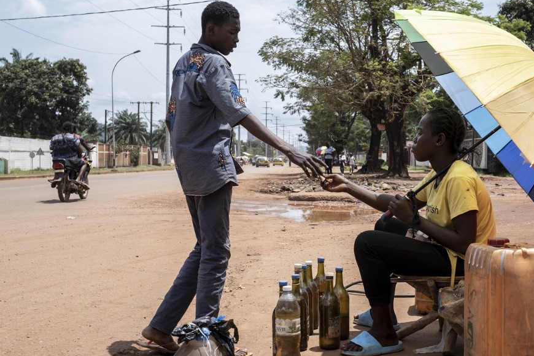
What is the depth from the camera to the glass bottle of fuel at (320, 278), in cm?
385.7
